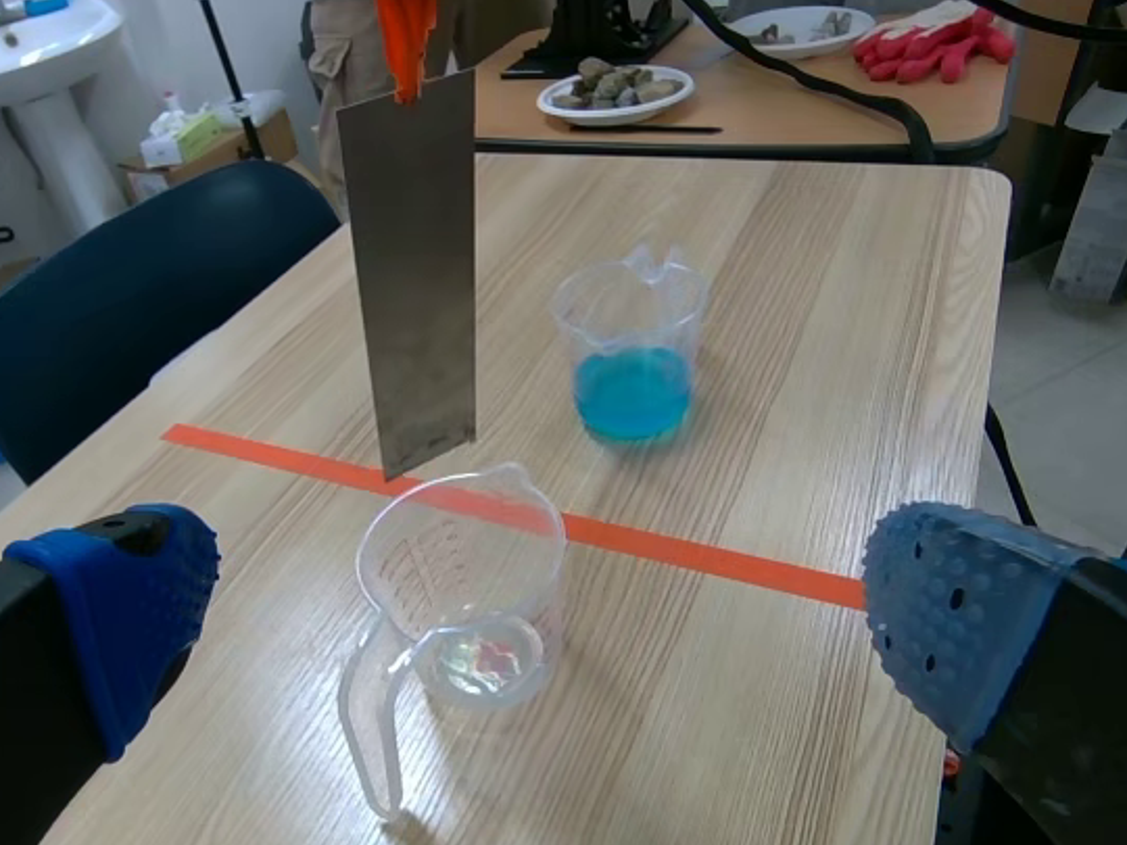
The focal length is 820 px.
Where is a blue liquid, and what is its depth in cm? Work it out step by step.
Position in the image: (633, 395)
Opposite edges: (574, 394), (689, 394)
Size in the image = 689 - 574 = 115 px
Real size ≈ 7.1 cm
Depth = focal length · real size / size in the image = 820 · 7.1 / 115 = 50.6 cm
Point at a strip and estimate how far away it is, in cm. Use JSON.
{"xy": [716, 562], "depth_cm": 44.4}
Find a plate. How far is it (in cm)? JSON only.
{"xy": [616, 115], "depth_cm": 90.1}
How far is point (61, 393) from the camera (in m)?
0.697
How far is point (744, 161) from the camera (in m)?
0.808
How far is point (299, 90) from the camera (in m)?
2.415
